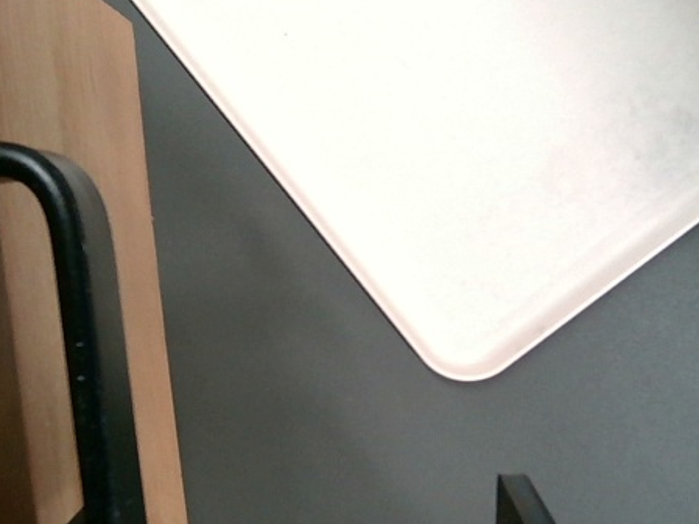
Judging by eye, the spot at pixel (425, 62) is 37.2 cm from the camera.
Straight-line distance, the handle located at (97, 373) to the spot at pixel (190, 288): 29.3 cm.
The z-distance from the camera to the handle located at (97, 373) is 11.3 cm.
The spot at pixel (304, 372) and the spot at pixel (425, 62) sit about 21.1 cm from each other.
Relative to the camera, the spot at pixel (637, 98) sits at a depth of 35.8 cm.
Of the spot at pixel (167, 454) and the spot at pixel (304, 372), nearest the camera position is the spot at pixel (167, 454).
